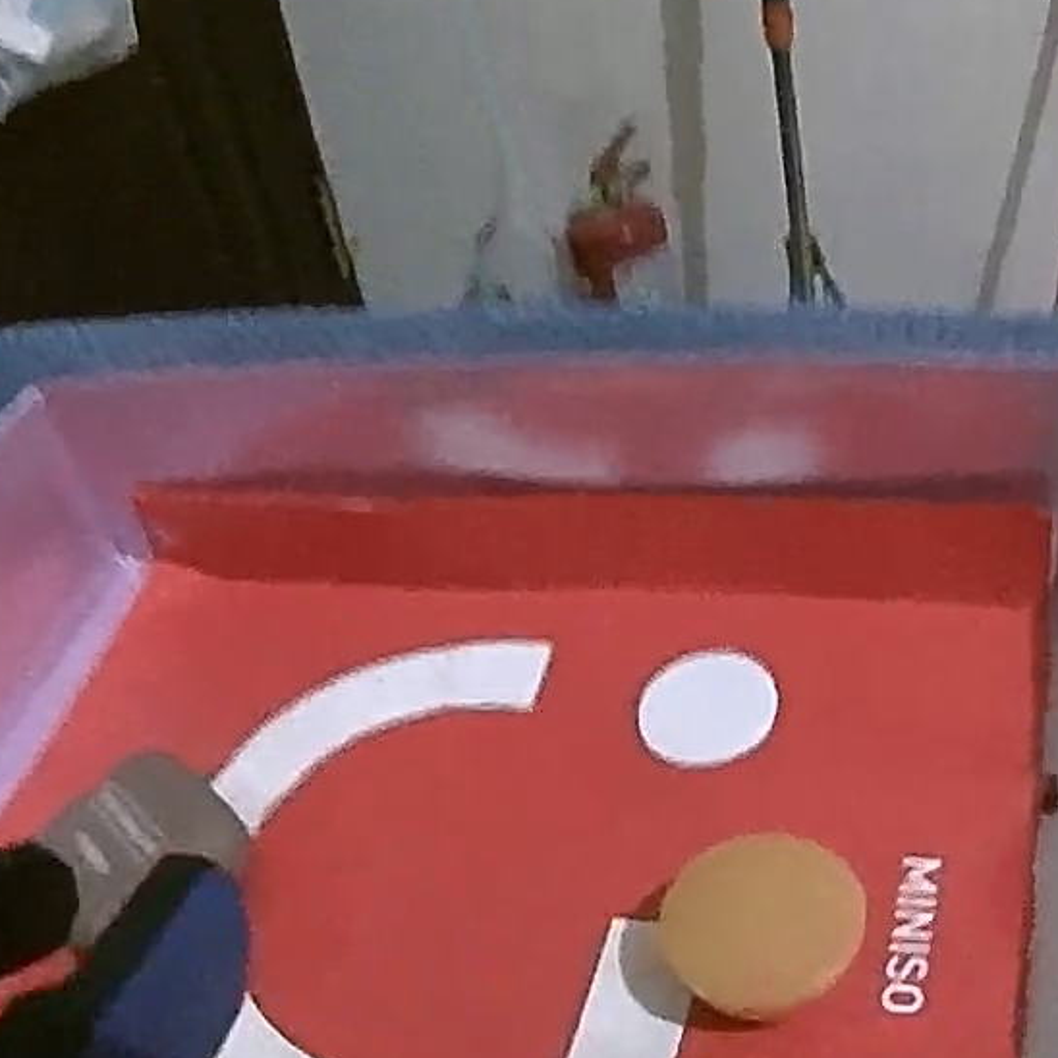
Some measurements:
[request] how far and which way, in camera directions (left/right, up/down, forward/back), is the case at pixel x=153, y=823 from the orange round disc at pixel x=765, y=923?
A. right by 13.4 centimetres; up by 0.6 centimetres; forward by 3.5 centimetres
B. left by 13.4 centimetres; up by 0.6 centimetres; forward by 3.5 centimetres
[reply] B.
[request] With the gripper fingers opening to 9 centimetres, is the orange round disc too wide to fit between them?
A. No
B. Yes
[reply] A.
